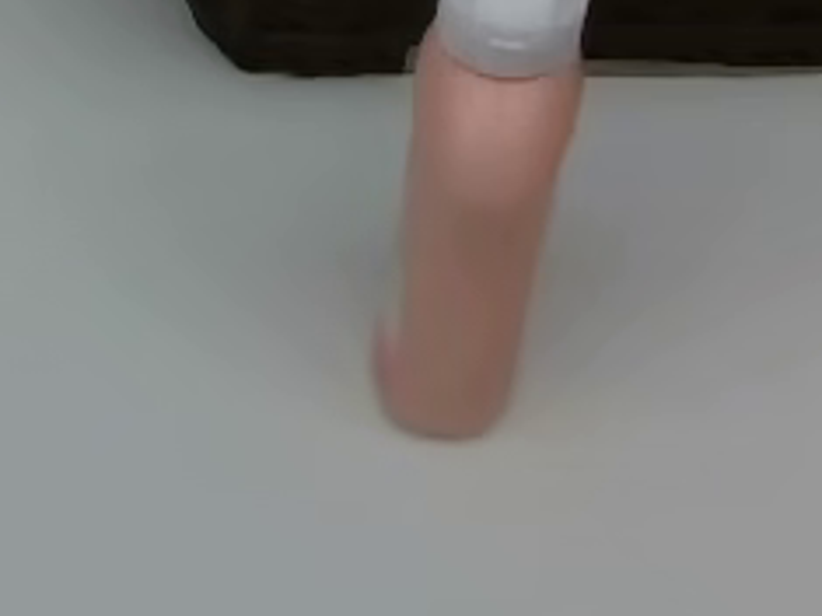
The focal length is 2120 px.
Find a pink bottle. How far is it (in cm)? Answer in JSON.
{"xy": [487, 204], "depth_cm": 41.1}
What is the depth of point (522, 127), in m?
0.399
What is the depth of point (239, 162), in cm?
52.5
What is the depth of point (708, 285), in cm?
49.7
